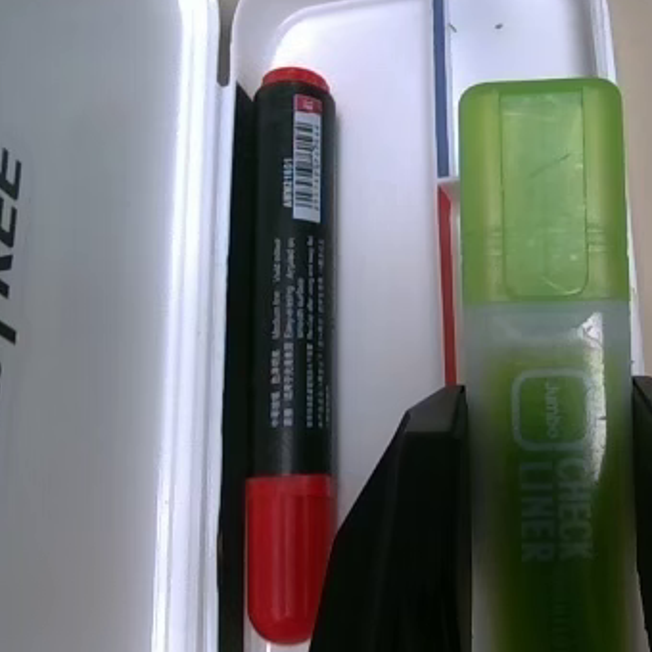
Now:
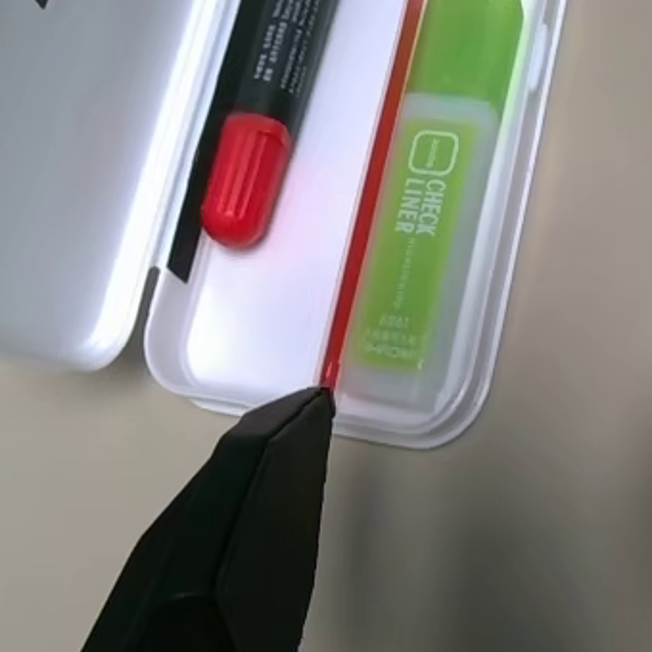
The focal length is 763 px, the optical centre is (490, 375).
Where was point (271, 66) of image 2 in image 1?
[288, 405]
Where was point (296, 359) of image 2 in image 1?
out of view
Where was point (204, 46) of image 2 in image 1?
[192, 392]
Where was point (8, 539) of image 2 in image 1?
out of view
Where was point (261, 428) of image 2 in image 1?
on the gripper
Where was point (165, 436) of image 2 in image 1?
out of view
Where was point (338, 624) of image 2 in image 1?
out of view
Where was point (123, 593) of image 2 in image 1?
on the gripper
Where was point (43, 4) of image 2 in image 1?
out of view
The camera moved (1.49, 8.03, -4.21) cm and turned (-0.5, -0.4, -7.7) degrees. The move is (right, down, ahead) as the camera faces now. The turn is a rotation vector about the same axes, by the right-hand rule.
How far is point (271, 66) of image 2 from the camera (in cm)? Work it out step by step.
Same point in image 1: (288, 405)
Lens distortion: small
Without the rotation = (288, 405) rotated by (0.5, 0.4, 7.7) degrees = (292, 371)
Shift in y = 371 - 66 = 305 px
Pixels from centre = 371 - 375 = -4 px
Depth = (focal length · move down - pixels from centre · move ahead) / shift = (763 · 8.03 - (-4) · (-4.21)) / 305 = (6126.89 - 16.84) / 305 = 6110.05 / 305 = 20.0 cm
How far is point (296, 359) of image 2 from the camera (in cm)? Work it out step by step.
Same point in image 1: out of view, so can't triangulate
Depth ≈ 19.1 cm
